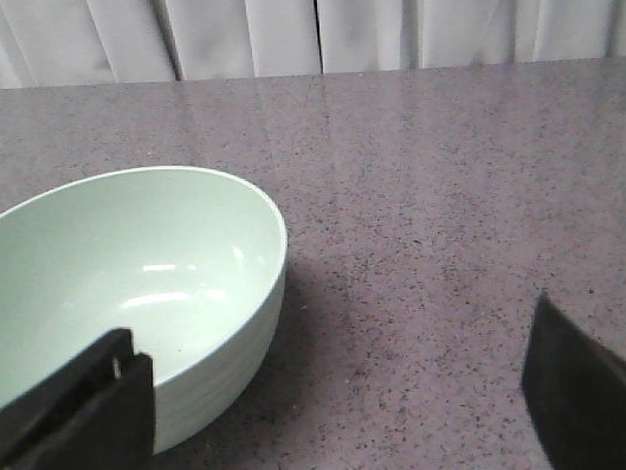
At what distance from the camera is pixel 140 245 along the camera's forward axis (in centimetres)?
41.4

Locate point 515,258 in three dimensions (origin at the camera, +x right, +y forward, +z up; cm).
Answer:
(15.1, 43.5, -1.8)

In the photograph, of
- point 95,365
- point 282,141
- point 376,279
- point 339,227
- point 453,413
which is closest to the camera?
point 95,365

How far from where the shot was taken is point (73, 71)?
0.804 meters

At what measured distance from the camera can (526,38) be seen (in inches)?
28.04

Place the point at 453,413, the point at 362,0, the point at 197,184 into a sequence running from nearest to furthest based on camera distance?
1. the point at 453,413
2. the point at 197,184
3. the point at 362,0

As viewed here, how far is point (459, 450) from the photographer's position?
319 mm

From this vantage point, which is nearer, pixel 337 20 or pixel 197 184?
pixel 197 184

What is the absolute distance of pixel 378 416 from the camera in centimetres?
34.1

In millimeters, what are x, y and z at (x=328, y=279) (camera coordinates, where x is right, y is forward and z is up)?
(12, 438, -34)

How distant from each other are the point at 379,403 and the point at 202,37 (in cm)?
57.7

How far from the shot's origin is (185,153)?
2.047 feet

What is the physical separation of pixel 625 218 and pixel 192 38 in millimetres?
563

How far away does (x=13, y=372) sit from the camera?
1.165 feet

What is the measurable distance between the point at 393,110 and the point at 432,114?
0.045 m

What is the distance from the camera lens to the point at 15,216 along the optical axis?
0.372m

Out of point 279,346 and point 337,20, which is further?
point 337,20

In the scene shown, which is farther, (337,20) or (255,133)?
(337,20)

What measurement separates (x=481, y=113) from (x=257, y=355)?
43.5 cm

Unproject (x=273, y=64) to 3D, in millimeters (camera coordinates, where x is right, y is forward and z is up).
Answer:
(-52, 770, 228)

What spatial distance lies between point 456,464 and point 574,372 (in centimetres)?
24.0

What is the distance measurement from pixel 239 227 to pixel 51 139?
40.8 cm

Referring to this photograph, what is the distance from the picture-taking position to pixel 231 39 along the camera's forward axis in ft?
2.493
